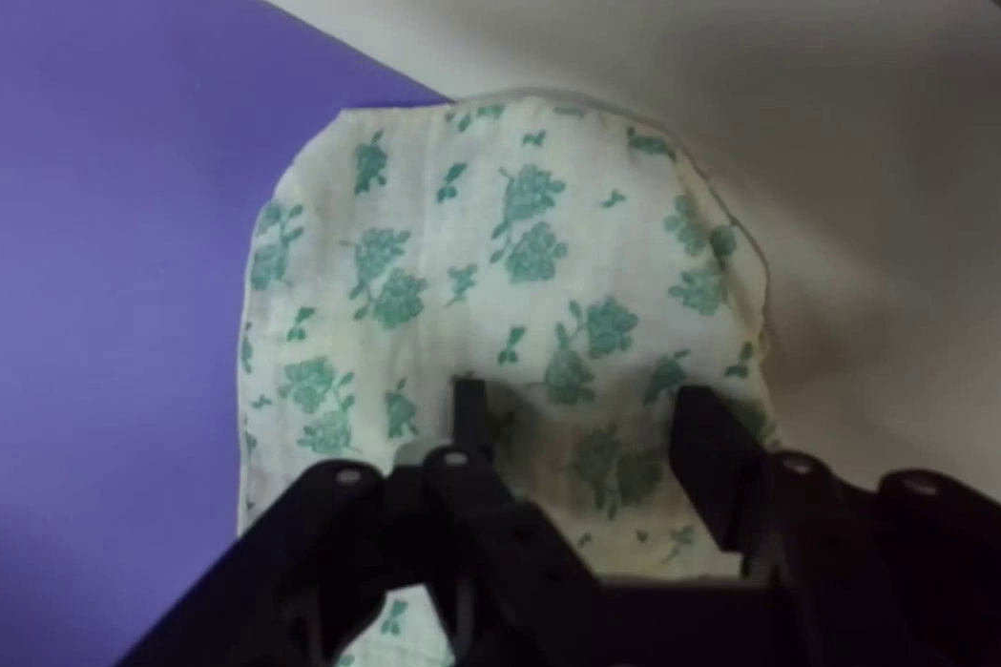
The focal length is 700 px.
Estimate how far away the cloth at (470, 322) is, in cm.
16.8
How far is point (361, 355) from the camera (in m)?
0.173
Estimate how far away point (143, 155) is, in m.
0.169
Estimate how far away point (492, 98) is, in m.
0.170
